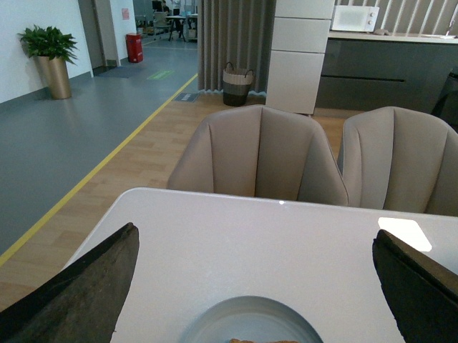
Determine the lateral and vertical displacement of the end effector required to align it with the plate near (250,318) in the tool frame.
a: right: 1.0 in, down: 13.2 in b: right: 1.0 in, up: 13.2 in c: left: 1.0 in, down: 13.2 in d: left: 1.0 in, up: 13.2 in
a
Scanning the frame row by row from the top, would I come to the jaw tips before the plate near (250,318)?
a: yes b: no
a
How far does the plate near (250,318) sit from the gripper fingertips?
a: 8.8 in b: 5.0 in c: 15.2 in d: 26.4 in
c
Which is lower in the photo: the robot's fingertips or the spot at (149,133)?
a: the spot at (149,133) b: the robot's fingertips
b
